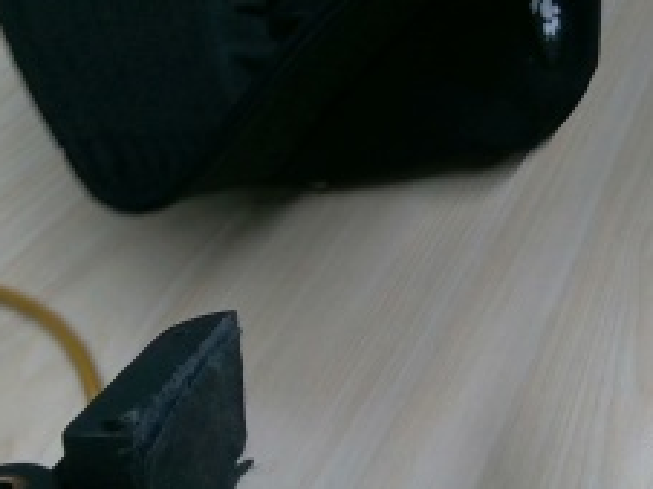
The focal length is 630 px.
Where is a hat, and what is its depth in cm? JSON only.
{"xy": [134, 70], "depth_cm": 20.3}
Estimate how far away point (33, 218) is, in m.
0.240
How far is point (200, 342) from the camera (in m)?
0.087
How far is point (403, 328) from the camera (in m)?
0.209
